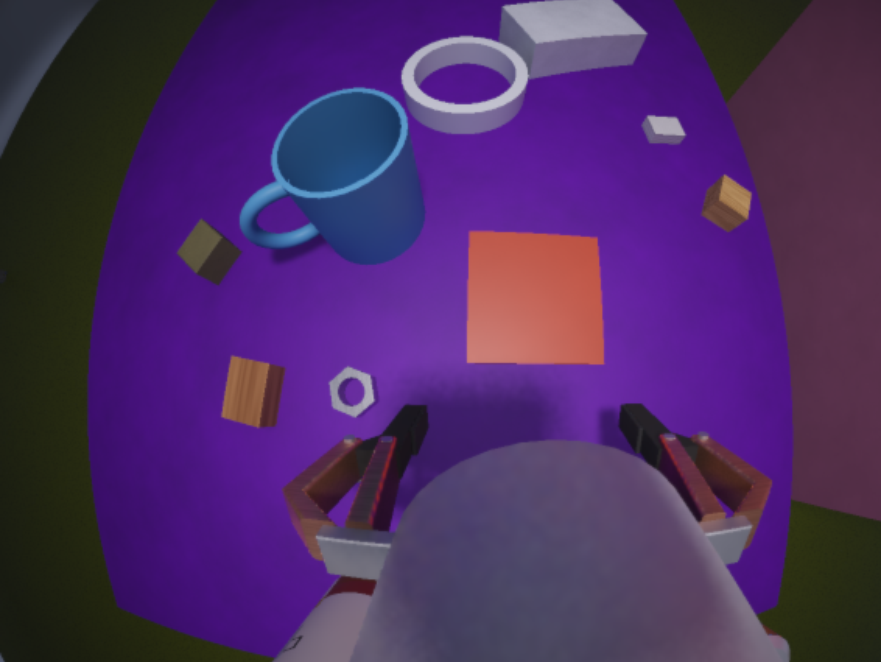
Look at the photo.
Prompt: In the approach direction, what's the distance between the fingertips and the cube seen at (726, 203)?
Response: 87 millimeters.

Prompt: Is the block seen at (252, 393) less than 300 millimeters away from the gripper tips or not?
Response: Yes.

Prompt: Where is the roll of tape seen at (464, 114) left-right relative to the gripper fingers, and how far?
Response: Left 36 millimeters.

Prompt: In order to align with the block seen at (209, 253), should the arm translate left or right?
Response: Left.

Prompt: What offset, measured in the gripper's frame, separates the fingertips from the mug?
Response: Left 111 millimeters, then up 139 millimeters, then forward 63 millimeters.

